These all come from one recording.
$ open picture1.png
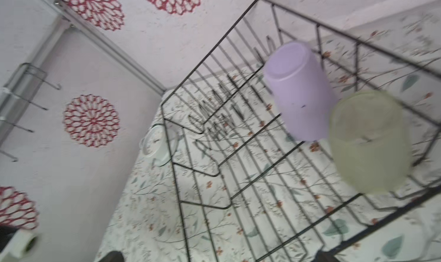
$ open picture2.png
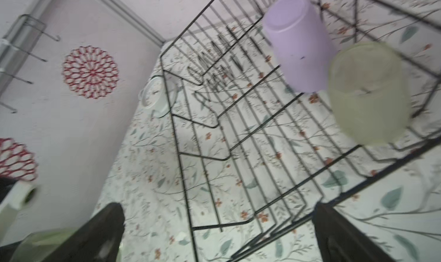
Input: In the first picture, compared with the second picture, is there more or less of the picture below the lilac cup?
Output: Less.
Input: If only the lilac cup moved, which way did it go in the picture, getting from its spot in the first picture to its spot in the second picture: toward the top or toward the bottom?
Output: Toward the top.
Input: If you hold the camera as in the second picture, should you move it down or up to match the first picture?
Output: Up.
